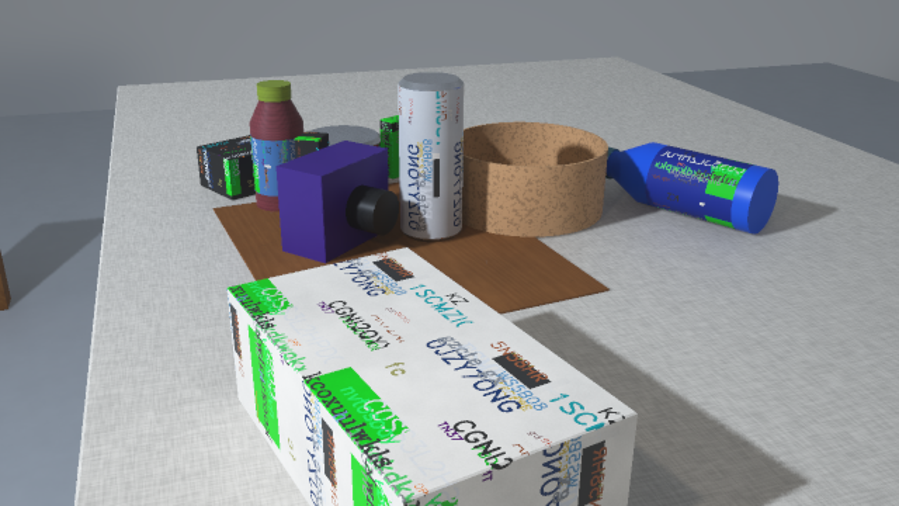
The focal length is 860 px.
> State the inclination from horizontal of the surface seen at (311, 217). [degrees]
90
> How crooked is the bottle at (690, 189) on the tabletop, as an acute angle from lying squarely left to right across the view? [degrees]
43
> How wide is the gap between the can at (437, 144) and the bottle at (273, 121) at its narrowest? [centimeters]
10.8
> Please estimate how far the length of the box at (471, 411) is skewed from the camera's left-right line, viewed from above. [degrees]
59
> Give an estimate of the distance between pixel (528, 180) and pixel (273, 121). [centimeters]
23.2
